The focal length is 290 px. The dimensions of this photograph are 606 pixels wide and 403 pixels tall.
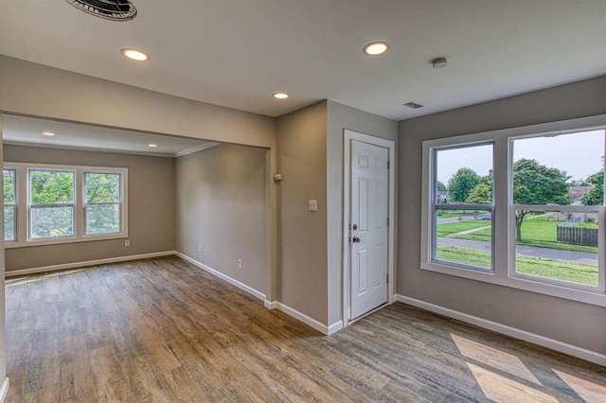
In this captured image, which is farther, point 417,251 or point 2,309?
point 417,251

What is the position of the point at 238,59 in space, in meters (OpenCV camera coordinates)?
(-0.46, -1.02, 2.04)

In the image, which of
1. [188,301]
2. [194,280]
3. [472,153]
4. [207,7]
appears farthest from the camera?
[194,280]

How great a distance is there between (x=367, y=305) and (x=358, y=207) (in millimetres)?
1205

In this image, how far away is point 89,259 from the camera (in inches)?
230

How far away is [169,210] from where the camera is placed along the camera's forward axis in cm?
678

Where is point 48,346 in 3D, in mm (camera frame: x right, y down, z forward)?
(-2442, 1396, 2738)

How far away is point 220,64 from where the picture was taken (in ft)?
6.97

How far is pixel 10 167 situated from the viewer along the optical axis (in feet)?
16.6

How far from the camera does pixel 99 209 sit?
19.6 ft

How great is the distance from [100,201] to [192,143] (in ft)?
8.60

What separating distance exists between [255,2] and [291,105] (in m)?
1.65

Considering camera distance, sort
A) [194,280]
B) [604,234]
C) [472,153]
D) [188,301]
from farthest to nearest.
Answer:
1. [194,280]
2. [188,301]
3. [472,153]
4. [604,234]

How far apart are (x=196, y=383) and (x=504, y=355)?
2.65 metres

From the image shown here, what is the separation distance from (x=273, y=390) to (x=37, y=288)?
452 cm

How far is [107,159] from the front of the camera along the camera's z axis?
19.6 ft

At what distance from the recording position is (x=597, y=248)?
2.45 metres

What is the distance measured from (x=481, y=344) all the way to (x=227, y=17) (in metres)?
3.39

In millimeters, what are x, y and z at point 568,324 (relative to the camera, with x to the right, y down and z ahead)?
(2386, 1110, 2561)

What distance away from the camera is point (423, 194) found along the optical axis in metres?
3.54

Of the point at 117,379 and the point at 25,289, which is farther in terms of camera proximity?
the point at 25,289

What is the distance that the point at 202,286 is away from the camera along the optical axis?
4.54 metres
